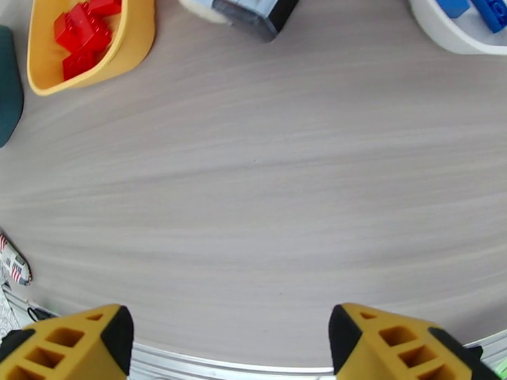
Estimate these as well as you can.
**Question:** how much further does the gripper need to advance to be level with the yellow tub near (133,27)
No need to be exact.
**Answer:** Estimated 185mm.

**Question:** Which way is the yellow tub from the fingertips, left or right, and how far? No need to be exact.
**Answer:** Close to 88mm to the left.

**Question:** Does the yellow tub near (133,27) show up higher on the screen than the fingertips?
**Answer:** Yes.

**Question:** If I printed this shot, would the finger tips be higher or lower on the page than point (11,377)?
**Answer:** In the shot, the finger tips appear higher than point (11,377).

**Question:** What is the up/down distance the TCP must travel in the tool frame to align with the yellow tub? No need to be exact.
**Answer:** Move 104mm up.

